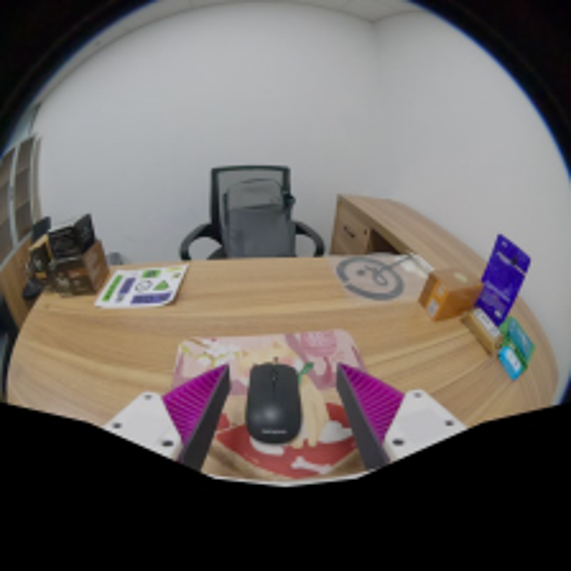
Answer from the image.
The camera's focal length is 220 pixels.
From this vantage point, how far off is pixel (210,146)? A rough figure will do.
Maybe 122 centimeters.
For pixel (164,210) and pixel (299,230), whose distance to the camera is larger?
It's pixel (164,210).
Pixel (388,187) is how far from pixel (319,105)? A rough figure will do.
roughly 78 centimeters
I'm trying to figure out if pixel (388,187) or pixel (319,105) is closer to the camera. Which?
Pixel (319,105).
